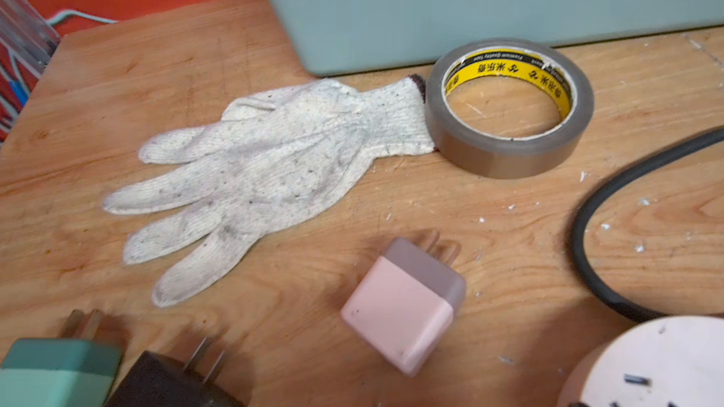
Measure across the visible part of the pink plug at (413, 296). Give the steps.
Actual span ≈ 4.2 cm
Endpoints: (372, 266), (451, 323)
Span in the image = √((451 - 372)² + (323 - 266)²) = 97 px
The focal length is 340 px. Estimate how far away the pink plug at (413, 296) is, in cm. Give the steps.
Distance = focal length × actual span / span in the image = 340 × 4.2 / 97 = 14.7 cm
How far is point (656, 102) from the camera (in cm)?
21.1
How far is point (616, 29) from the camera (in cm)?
23.2
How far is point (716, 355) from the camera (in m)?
0.119
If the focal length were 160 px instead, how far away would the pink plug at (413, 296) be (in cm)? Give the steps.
Distance = focal length × actual span / span in the image = 160 × 4.2 / 97 = 6.9 cm
